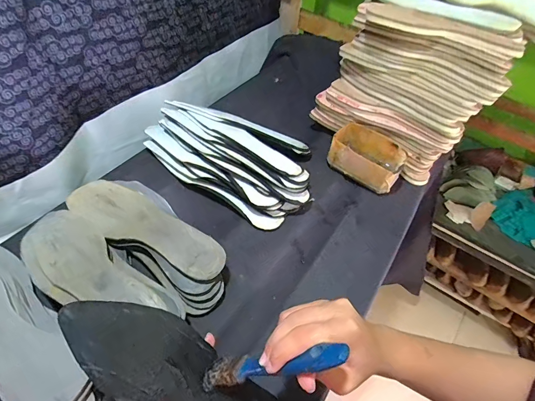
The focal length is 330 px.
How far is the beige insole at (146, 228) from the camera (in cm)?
44.5
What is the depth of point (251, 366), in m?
0.265
